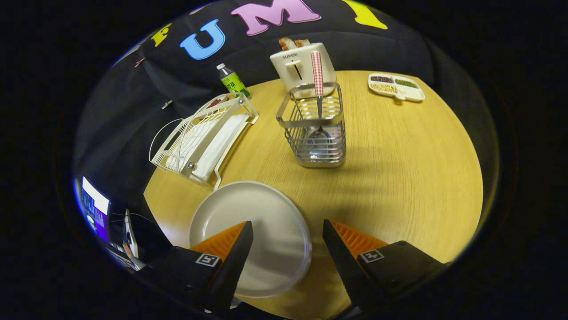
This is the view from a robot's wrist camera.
Question: Give a pixel on a divided snack tray, and its distance along the optical axis in cm. Not visible? Then just say skip.
Answer: 396,87, 23.3 cm

Question: Pixel 215,133 or the plate, farther from camera? Not visible? Then just say skip.
Answer: Pixel 215,133.

Question: Where in the image do you see the green-labelled bottle, and how far from the camera (in cm)? Not visible? Then just say skip.
Answer: 232,80, 39.2 cm

Question: Can you tell how far pixel 380,134 is from the camera?
Answer: 20.7 cm.

Question: Is pixel 305,203 or pixel 240,121 the nearer one?
Answer: Pixel 305,203.

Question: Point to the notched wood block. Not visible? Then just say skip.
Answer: skip

